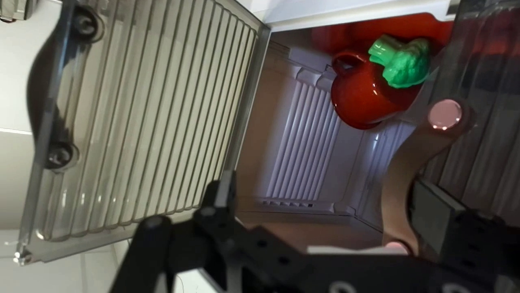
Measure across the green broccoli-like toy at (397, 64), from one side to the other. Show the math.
Real span ≈ 4.8 cm
Opposite edges: (396, 87), (400, 42)
Apparent span = √((400 - 396)² + (87 - 42)²) = 45 px
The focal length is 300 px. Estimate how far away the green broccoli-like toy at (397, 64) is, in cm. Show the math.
Distance = focal length × real span / apparent span = 300 × 4.8 / 45 = 32.0 cm
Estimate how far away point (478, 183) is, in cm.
14.1
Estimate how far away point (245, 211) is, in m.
0.431
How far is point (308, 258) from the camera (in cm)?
8.6
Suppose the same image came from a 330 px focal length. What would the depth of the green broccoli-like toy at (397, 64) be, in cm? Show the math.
Distance = focal length × real span / apparent span = 330 × 4.8 / 45 = 35.2 cm
